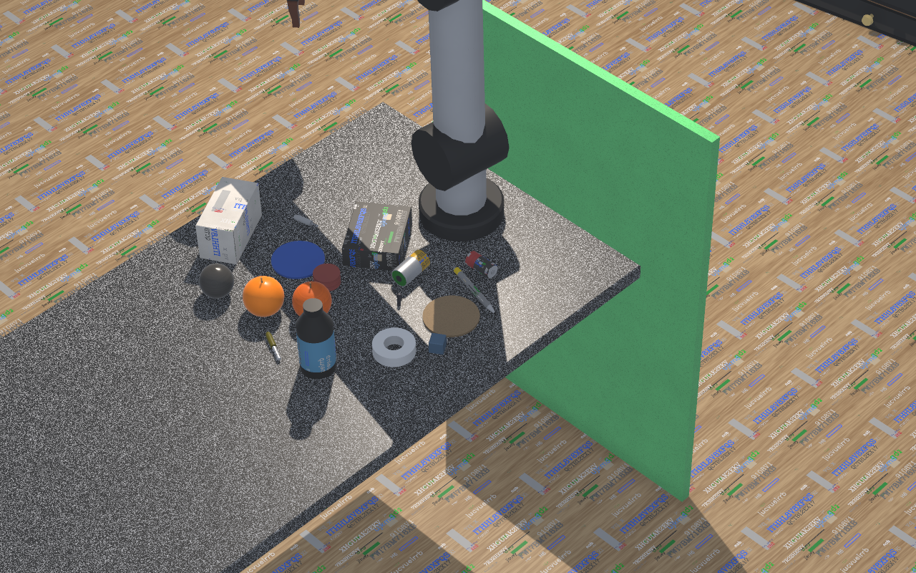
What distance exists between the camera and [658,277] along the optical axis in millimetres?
3723

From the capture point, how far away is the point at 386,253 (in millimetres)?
3454

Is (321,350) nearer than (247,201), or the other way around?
(321,350)

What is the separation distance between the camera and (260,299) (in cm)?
336.4

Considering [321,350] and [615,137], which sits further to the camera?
[615,137]

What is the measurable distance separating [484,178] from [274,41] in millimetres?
1729

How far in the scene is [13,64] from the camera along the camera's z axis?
199.30 inches

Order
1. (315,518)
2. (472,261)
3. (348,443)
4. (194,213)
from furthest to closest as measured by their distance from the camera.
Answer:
(194,213)
(315,518)
(472,261)
(348,443)

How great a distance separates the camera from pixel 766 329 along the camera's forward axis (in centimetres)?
437.0

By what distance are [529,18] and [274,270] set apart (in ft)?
6.07

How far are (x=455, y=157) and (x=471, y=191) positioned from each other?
0.339 ft

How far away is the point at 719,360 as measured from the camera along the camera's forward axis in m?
4.31

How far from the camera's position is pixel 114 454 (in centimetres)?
319.8

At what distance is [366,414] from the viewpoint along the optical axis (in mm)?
3248

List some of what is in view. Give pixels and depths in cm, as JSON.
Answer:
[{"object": "coaster", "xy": [297, 259], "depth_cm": 349.8}, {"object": "bottle", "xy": [315, 341], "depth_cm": 324.7}]

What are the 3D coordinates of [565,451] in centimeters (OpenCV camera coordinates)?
(21.0, 32.2, 413.7)

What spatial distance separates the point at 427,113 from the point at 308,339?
1730 millimetres

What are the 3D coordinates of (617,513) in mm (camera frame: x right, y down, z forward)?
(302, 429, 4021)
